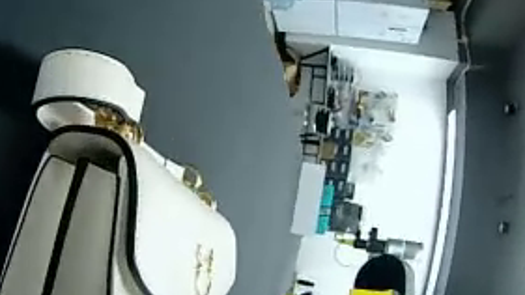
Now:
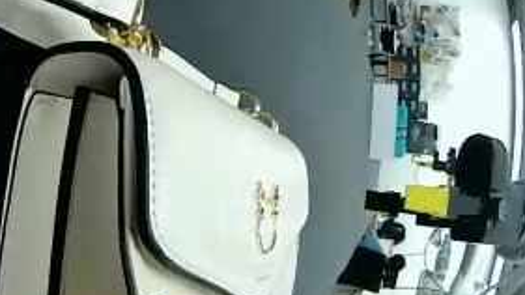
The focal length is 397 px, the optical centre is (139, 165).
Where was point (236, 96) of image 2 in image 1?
[181, 170]
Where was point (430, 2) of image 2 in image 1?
[369, 88]
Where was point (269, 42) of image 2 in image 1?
[215, 125]
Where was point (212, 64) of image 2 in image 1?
[166, 143]
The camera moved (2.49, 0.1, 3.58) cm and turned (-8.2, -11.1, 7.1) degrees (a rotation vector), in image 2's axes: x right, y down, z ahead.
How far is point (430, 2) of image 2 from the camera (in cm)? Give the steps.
In image 1: (369, 88)
Lens distortion: too large to triangulate
Depth by eye: about 412.9 cm
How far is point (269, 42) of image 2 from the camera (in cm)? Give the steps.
In image 1: (215, 125)
Lens distortion: too large to triangulate
Depth by eye: about 32.5 cm
